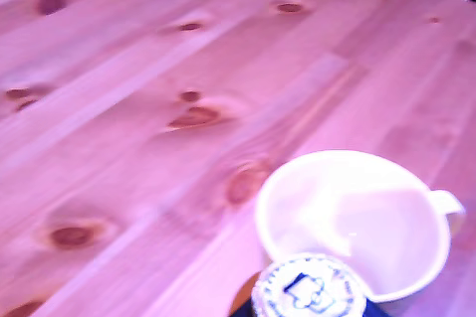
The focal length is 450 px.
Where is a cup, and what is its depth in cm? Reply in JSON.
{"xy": [350, 206], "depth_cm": 24.0}
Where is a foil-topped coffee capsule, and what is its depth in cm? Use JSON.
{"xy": [308, 298], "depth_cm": 10.0}
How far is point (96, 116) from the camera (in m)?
0.338
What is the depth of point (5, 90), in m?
0.346
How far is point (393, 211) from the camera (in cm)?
22.7
